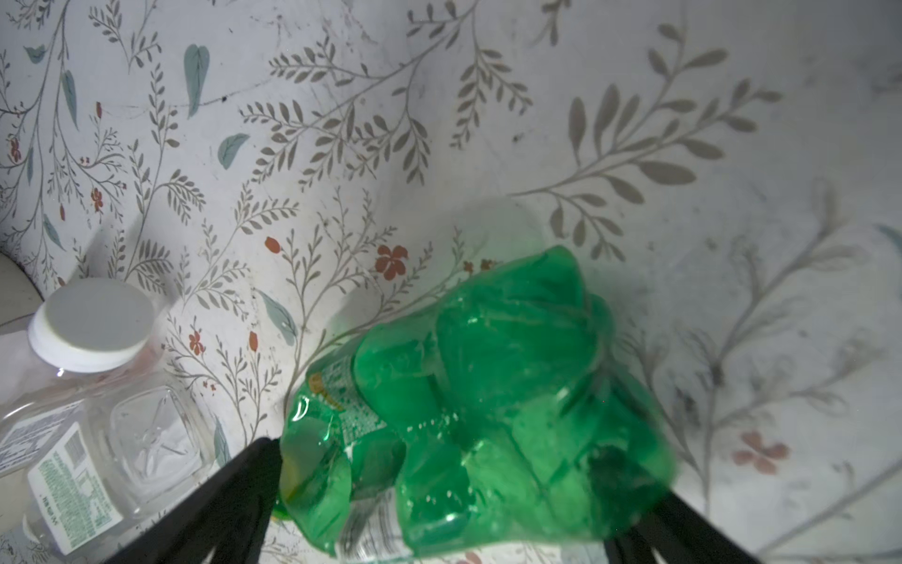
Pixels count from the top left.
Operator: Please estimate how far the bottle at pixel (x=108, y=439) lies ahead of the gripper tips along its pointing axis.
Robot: About 1.6 inches.
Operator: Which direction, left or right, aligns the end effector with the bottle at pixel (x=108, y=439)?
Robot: Left!
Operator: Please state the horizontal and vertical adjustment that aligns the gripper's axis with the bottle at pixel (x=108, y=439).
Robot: Left 6.4 inches, then down 1.9 inches.
